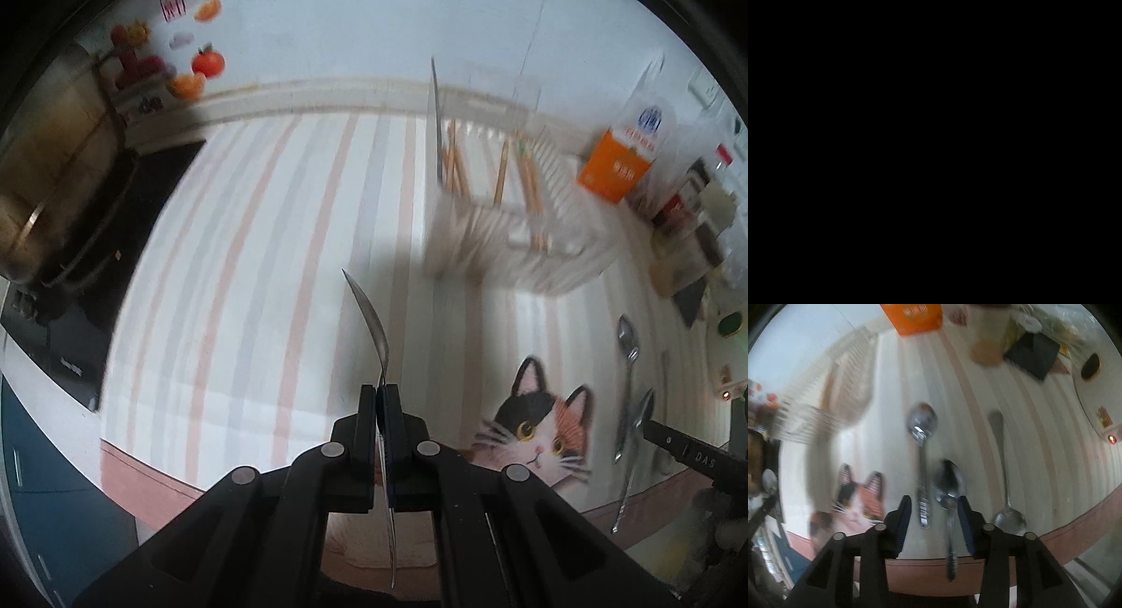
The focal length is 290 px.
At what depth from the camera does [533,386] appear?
21.9cm

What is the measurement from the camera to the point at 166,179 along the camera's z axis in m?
0.289

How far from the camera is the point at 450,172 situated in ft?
0.941

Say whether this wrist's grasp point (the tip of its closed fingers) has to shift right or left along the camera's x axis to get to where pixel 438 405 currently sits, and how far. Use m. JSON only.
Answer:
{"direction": "right", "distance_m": 0.050}

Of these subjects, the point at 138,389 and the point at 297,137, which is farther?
the point at 297,137

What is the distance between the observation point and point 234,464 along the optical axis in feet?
0.635

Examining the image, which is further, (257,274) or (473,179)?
(473,179)

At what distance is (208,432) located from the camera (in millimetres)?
200

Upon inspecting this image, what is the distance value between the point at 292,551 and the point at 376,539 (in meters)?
0.188

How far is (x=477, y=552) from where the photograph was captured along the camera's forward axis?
40mm

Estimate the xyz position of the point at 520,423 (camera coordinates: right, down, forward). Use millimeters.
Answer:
(122, 91, 209)

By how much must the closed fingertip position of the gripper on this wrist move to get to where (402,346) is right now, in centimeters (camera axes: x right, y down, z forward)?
(2.3, -1.0, 9.9)

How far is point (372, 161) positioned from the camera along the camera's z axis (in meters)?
0.294

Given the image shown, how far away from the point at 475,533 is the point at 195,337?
10.25 inches

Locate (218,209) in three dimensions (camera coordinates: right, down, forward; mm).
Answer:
(-173, -118, 271)

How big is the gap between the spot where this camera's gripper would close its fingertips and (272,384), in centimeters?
12.0

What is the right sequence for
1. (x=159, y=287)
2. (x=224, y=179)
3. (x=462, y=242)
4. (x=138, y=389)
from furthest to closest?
(x=224, y=179) → (x=159, y=287) → (x=138, y=389) → (x=462, y=242)

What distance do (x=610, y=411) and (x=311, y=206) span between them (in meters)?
0.374

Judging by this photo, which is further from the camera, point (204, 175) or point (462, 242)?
point (204, 175)

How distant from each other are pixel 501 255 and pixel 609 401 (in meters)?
0.199

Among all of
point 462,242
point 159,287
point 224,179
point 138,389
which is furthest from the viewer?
point 224,179

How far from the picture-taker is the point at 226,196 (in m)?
0.277

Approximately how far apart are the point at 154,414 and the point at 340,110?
1.423ft

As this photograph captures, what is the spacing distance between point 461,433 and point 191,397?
0.757 ft

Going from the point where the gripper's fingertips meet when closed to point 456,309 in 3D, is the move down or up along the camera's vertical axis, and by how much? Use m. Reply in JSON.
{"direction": "up", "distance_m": 0.040}

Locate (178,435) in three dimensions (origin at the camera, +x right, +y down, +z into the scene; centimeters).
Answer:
(-17.5, 10.7, 19.7)

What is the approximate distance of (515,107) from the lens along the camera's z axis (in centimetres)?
28.4
